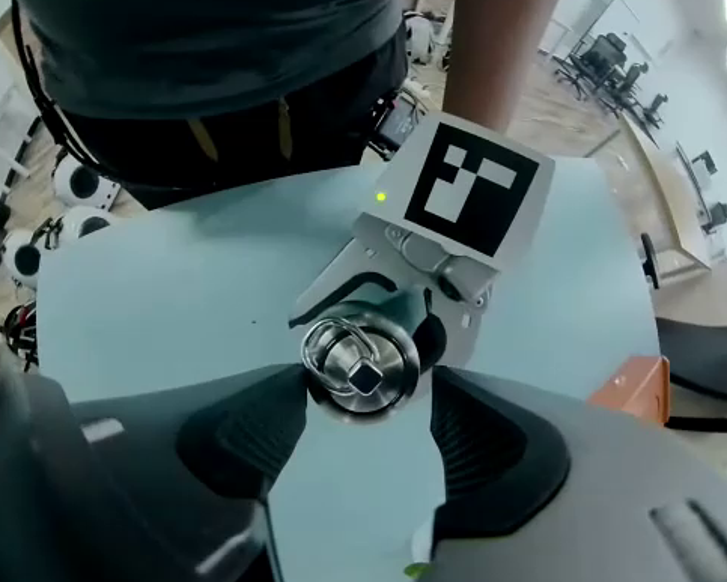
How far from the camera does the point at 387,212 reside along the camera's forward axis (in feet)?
0.372

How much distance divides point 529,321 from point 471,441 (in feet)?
0.913

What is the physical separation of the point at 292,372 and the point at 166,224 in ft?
0.937

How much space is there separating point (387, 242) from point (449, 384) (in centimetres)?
9.6

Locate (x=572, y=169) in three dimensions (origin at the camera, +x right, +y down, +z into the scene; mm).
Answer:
(444, -242, 324)

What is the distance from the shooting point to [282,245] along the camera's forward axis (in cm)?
24.3

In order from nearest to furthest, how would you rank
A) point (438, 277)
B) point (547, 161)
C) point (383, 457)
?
point (547, 161) → point (438, 277) → point (383, 457)

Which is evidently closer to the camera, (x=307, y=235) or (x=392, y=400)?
(x=392, y=400)

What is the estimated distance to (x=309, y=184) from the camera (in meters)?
0.254

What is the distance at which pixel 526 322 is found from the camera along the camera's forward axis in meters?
0.267

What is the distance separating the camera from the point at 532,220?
89mm

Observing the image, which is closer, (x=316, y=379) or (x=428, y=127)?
(x=428, y=127)

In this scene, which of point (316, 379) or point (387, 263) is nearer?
point (316, 379)

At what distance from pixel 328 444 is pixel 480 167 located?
27.5cm

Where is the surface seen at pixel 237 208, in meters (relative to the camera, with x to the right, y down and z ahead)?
(-0.154, -0.096, 0.241)

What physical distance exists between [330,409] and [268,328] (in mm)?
151

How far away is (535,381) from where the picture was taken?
25.8cm

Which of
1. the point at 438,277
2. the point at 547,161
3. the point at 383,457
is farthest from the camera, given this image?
the point at 383,457

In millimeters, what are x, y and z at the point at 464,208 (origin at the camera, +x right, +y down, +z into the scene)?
(49, -40, 99)

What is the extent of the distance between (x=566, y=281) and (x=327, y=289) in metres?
0.367

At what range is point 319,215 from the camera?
0.824 ft

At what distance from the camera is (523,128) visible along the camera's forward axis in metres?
1.486

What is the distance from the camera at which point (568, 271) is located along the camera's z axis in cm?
28.8
